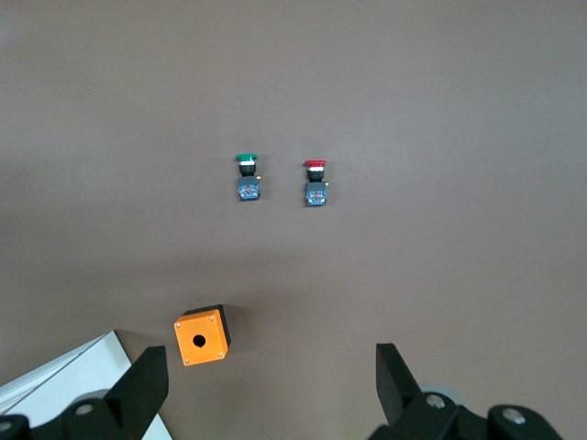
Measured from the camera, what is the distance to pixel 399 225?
2.102ft

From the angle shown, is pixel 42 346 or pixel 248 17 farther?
pixel 42 346

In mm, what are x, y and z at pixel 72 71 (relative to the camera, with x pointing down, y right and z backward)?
(-265, -395, -623)

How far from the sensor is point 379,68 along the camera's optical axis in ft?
2.024

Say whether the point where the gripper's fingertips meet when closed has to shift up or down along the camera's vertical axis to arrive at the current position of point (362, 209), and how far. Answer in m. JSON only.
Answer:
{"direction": "up", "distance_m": 0.081}

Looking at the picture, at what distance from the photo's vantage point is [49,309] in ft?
2.167

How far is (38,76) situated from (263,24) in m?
0.409

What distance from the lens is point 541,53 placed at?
611 mm

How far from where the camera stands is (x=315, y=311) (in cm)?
65.6

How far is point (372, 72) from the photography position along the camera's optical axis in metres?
0.618

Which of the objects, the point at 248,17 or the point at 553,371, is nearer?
the point at 248,17

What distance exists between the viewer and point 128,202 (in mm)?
642

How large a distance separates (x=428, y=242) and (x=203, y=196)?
417 mm

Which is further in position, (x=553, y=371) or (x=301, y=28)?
(x=553, y=371)

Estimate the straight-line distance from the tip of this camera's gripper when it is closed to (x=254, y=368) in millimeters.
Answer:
553

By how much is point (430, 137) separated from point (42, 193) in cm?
70.9

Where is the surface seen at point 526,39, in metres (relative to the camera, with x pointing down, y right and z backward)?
(-0.315, 0.401, -0.609)

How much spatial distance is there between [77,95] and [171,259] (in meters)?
0.336

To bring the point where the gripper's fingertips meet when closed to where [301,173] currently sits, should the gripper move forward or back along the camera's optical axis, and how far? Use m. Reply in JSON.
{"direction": "forward", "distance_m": 0.471}

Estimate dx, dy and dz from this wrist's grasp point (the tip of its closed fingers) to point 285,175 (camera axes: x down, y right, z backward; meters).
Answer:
(-0.142, -0.007, -0.471)

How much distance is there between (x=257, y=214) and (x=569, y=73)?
59.9 centimetres

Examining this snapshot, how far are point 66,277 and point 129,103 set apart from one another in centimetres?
34.2

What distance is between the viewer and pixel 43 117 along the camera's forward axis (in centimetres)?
63.0

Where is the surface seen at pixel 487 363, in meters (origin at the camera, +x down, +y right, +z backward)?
(0.268, 0.361, -0.662)

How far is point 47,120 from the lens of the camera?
631mm
